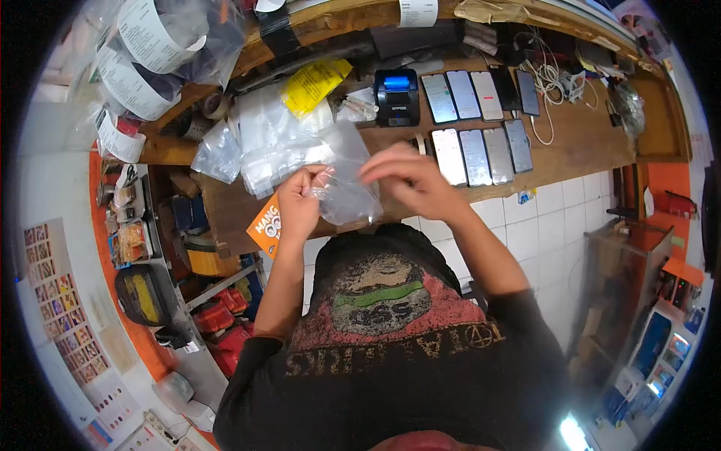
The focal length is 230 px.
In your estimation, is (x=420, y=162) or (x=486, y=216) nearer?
(x=420, y=162)

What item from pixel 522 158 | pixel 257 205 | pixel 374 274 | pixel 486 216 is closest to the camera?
pixel 374 274

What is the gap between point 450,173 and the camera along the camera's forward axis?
607 millimetres

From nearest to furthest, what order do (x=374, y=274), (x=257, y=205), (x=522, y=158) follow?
(x=374, y=274), (x=522, y=158), (x=257, y=205)

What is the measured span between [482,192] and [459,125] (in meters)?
0.204

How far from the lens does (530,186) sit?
1.961 ft

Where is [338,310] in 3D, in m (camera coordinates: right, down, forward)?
(-0.035, 0.114, 0.275)

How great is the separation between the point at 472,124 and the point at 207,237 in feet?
4.831

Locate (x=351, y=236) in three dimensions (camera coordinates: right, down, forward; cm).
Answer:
(-4.9, 5.4, 75.2)

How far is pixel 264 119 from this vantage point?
0.604m

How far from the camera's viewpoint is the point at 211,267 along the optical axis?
1.252 metres

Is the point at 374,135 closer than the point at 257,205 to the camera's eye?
Yes

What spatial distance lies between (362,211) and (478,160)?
0.400 m

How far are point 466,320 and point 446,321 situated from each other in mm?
25

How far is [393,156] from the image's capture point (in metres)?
0.287

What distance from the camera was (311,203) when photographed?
344 millimetres

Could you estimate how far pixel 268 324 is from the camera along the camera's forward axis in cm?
36.9

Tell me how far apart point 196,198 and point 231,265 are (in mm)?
529

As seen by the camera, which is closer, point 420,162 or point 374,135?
point 420,162

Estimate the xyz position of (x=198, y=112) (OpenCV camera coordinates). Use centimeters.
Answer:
(-57.8, -36.8, 57.6)

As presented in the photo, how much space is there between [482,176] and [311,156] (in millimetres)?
497

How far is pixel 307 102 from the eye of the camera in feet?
1.855

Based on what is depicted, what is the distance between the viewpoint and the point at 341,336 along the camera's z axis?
0.755ft
